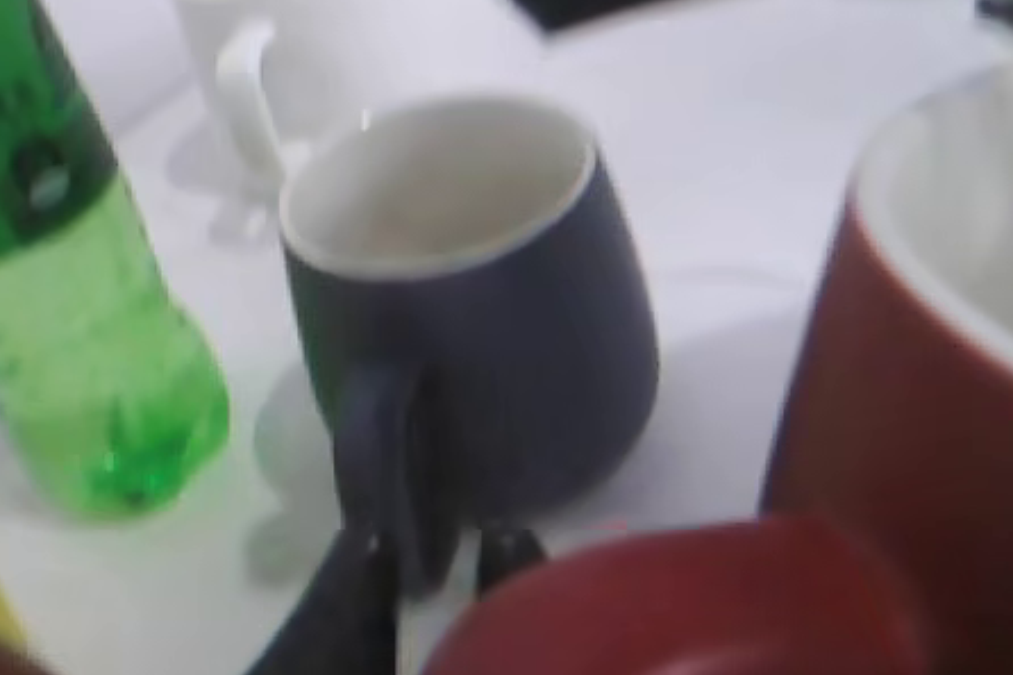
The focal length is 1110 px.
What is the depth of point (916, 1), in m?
0.439
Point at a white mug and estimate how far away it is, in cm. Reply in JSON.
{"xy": [291, 19], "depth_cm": 38.9}
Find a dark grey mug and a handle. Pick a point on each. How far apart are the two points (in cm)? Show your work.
Dark grey mug: at (466, 314), depth: about 23.8 cm
Handle: at (682, 632), depth: about 6.7 cm
Gap in the image plane: about 1.8 cm
Depth gap = 23.8 - 6.7 = 17.1 cm
Distance = sqrt(gap in the image plane^2 + depth gap^2) = sqrt(1.8^2 + 17.1^2) = 17.2 cm
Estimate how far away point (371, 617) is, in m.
0.095
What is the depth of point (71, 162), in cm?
26.5
